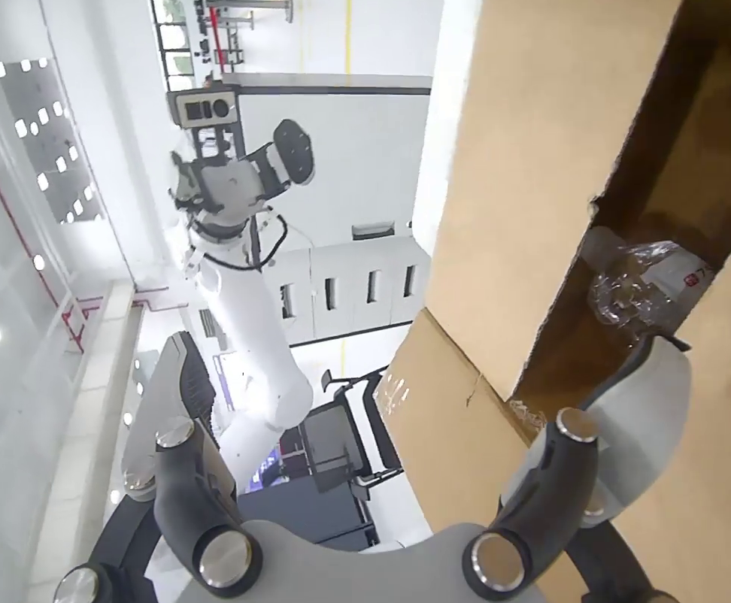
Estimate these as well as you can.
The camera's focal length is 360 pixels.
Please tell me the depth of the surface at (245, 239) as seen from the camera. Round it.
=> approx. 0.45 meters
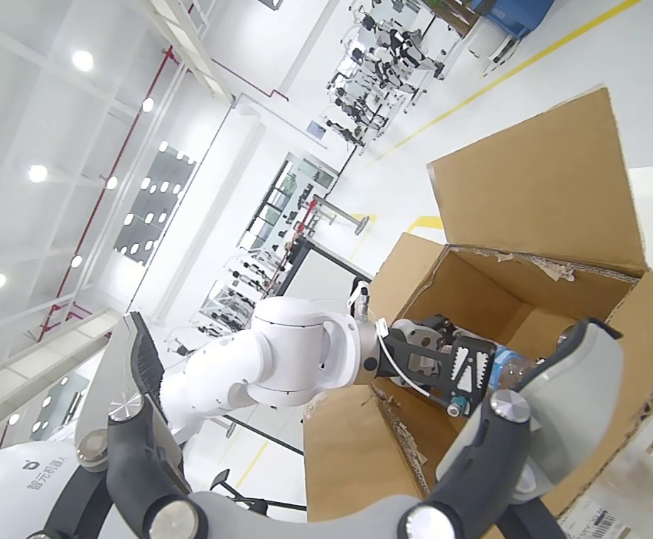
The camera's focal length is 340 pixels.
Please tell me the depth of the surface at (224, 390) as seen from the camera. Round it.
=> approx. 0.35 meters
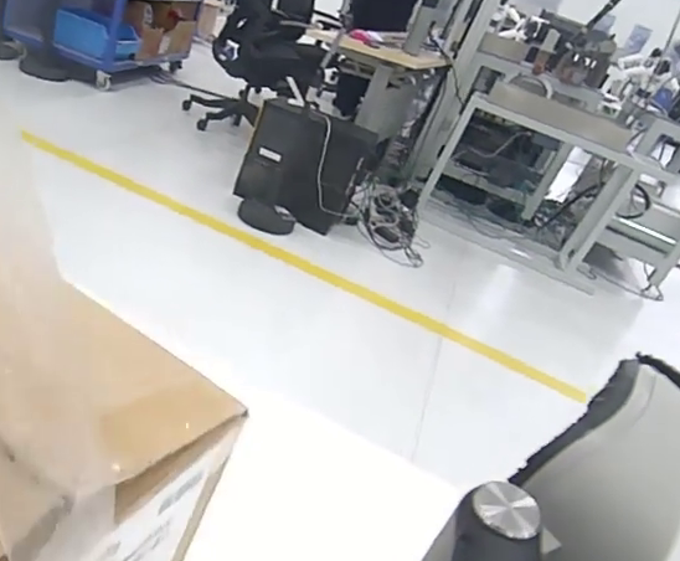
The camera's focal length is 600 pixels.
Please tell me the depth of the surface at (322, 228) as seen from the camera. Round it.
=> approx. 2.51 meters
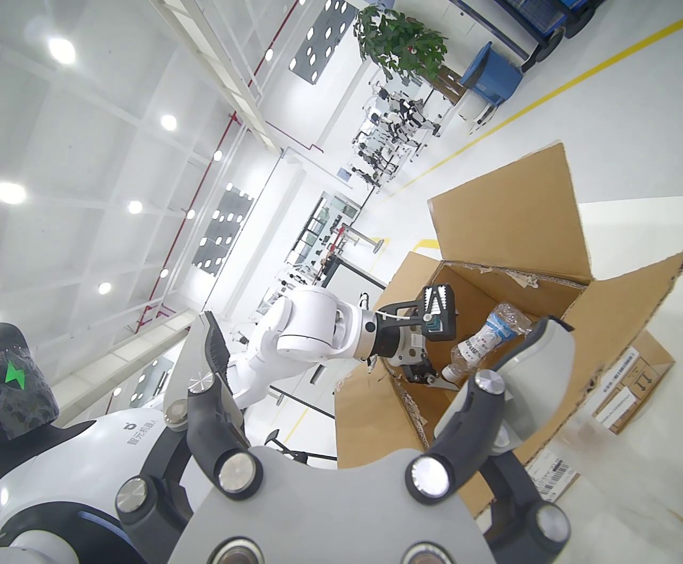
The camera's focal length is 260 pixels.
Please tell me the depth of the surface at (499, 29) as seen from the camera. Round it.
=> approx. 2.24 meters
